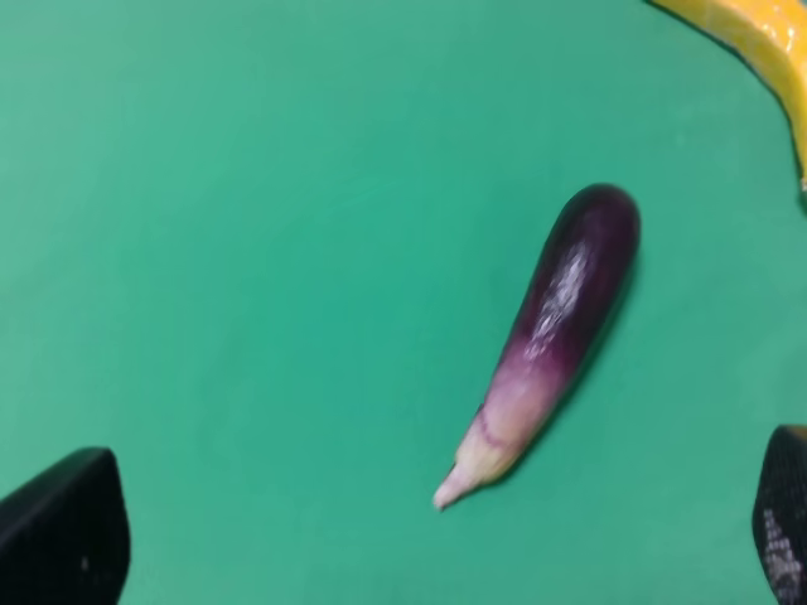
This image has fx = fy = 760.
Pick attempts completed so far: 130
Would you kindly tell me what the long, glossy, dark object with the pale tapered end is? It looks like an eggplant.
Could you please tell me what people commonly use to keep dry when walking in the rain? People commonly use an umbrella to keep dry in the rain.
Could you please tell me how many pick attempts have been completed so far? So far, 130 pick attempts have been completed.
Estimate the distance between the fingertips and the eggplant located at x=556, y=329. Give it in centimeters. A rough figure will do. 23 centimetres.
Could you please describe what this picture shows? The picture shows a purple eggplant lying on a green surface, with part of a curved yellow object in the top right corner and dark gripper tips at the lower left and right edges.
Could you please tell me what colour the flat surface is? The flat surface is green.
